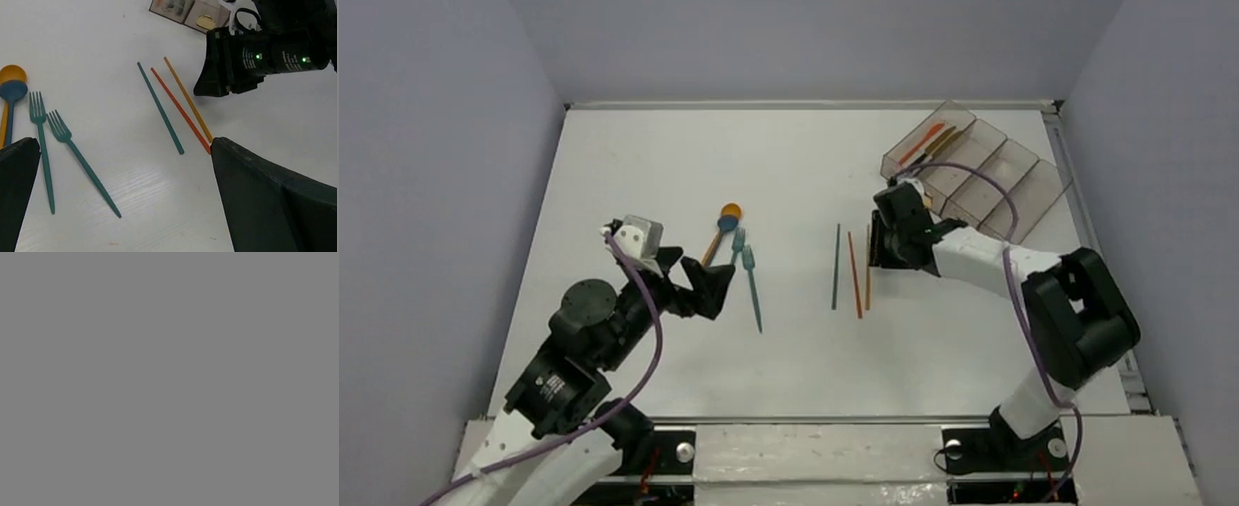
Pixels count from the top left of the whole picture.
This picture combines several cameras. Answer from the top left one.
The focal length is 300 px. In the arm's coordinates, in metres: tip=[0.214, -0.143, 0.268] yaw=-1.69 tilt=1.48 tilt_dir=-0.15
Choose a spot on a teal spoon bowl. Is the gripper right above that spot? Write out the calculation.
Teal spoon bowl: pixel (14, 91)
Where the gripper would land: (77, 240)
Offset right in the image ≈ -0.113 m
Offset up in the image ≈ 0.196 m
Image right, in the arm's axes = (cos(yaw), sin(yaw)) = (cos(-1.69), sin(-1.69)) = (-0.119, -0.993)
Image up, in the arm's axes = (-sin(yaw), cos(yaw)) = (0.993, -0.119)
Move = offset right × image right + offset up × image up = -0.113 × (-0.119, -0.993) + 0.196 × (0.993, -0.119) = (0.208, 0.089) m
Goal = tip + move = (0.214, -0.143) + (0.208, 0.089) = (0.422, -0.054) m
Distance to move = √(0.208² + 0.089²) = 0.226 m
Lined up (within 0.02 m)? 0.226 ≥ 0.02, so no
